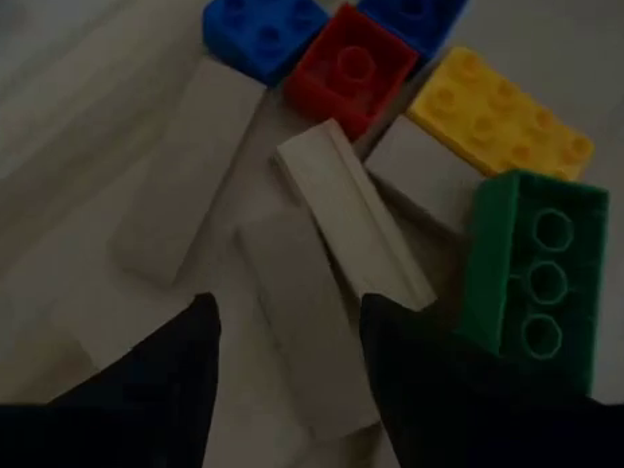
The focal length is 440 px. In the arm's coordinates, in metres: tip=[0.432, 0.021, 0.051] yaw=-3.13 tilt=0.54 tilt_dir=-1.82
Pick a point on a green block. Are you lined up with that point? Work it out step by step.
Green block: at (531, 270)
Going straight down, the gripper lands at: (264, 318)
Offset right in the image ≈ 0.076 m
Offset up in the image ≈ 0.014 m
Image right, in the arm's axes = (cos(yaw), sin(yaw)) = (cos(-3.13), sin(-3.13)) = (-1.000, -0.012)
Image up, in the arm's axes = (-sin(yaw), cos(yaw)) = (0.012, -1.000)
Move = offset right × image right + offset up × image up = 0.076 × (-1.000, -0.012) + 0.014 × (0.012, -1.000) = (-0.076, -0.015) m
Target = tip + move = (0.432, 0.021) + (-0.076, -0.015) = (0.356, 0.006) m
Length of the move = √((-0.076)² + (-0.015)²) = 0.077 m
Lined up (within 0.02 m)? 0.077 ≥ 0.02, so no
